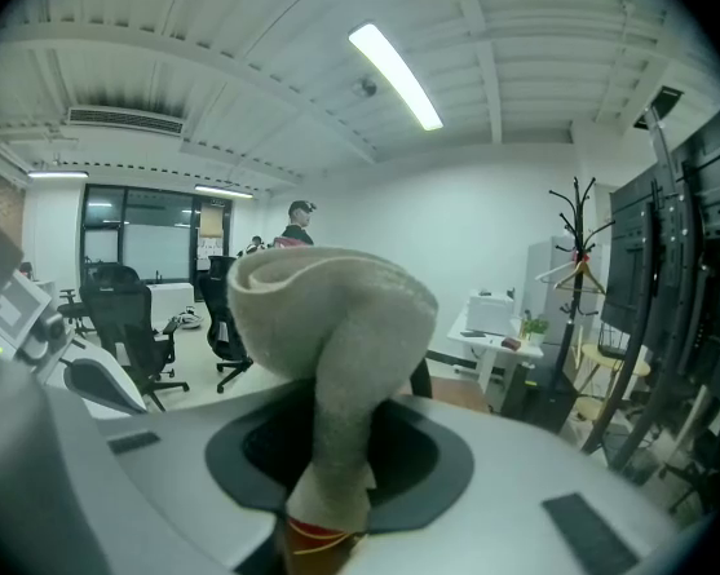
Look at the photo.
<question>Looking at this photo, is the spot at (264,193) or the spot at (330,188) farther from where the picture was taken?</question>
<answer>The spot at (264,193) is further away.</answer>
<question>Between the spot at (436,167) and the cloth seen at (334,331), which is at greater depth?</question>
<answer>Looks like the spot at (436,167).</answer>
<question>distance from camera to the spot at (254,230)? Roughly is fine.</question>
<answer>The spot at (254,230) sits about 13 ft away.</answer>
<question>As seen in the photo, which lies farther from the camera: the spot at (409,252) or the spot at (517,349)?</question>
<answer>That's the spot at (409,252).</answer>
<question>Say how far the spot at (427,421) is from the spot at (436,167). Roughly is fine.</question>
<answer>Looks like 9 ft.</answer>
